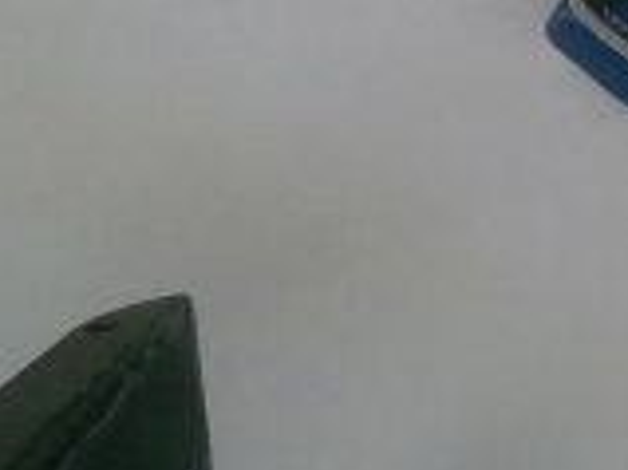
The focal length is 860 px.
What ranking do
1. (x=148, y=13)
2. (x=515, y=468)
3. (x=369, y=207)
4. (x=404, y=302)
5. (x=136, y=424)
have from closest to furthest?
(x=136, y=424) < (x=515, y=468) < (x=404, y=302) < (x=369, y=207) < (x=148, y=13)

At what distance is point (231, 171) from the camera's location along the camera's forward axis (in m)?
0.23

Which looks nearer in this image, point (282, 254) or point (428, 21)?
point (282, 254)

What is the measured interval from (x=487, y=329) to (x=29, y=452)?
138 millimetres

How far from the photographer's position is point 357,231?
21.4 cm

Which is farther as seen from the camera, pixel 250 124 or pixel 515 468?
pixel 250 124

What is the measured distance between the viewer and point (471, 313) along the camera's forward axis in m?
0.20

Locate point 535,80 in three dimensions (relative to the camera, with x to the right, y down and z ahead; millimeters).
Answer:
(69, -48, 263)

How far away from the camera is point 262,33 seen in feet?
0.88

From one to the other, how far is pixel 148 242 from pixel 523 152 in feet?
0.34

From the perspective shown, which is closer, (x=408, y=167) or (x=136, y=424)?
(x=136, y=424)

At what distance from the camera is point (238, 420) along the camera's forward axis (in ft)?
0.58

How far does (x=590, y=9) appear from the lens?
264 millimetres

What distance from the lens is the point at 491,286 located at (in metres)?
0.20

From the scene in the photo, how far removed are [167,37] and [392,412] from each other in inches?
5.49

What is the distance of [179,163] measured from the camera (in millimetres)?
227

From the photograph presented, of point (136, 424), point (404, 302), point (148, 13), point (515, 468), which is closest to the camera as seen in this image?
point (136, 424)

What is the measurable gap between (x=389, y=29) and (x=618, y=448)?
156mm

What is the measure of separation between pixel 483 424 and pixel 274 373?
0.04 metres

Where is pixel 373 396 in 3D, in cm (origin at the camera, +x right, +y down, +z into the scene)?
(1.3, 3.4, 18.1)

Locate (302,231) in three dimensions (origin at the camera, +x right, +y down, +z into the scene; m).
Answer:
(-0.002, -0.001, 0.213)

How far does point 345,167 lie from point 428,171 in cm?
2.2

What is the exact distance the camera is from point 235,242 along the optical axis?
0.21 meters
